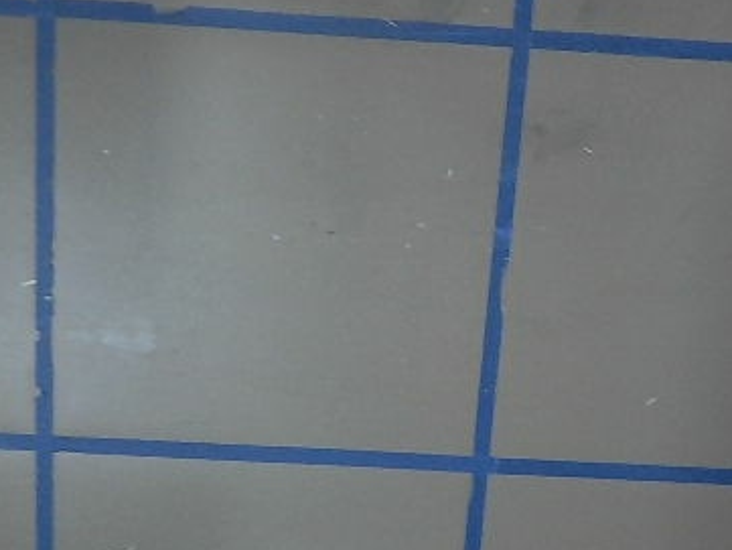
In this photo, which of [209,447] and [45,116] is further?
[209,447]

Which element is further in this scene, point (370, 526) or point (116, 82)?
point (370, 526)

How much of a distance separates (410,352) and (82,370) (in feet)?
0.592

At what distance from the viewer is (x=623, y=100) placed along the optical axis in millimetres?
483

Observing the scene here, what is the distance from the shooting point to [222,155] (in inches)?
19.68

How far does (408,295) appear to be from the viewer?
1.686ft

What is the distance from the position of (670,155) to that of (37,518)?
1.335ft

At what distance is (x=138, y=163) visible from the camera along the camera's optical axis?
0.503 metres

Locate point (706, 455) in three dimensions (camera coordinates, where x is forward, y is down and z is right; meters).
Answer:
(0.529, 0.103, 0.194)

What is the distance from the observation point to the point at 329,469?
1.773 feet

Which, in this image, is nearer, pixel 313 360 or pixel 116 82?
pixel 116 82

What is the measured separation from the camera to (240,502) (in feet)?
1.797

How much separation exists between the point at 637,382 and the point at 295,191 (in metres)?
0.217

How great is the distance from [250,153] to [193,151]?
0.097ft

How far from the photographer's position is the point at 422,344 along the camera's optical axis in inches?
20.47

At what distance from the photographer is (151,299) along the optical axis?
521mm

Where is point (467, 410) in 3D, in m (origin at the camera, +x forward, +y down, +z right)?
(0.528, 0.076, 0.057)

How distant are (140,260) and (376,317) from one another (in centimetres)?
13.0

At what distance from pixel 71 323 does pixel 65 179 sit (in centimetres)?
7.9

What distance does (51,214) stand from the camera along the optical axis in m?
0.512

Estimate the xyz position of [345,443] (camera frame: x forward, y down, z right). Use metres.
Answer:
(0.536, 0.094, -0.011)
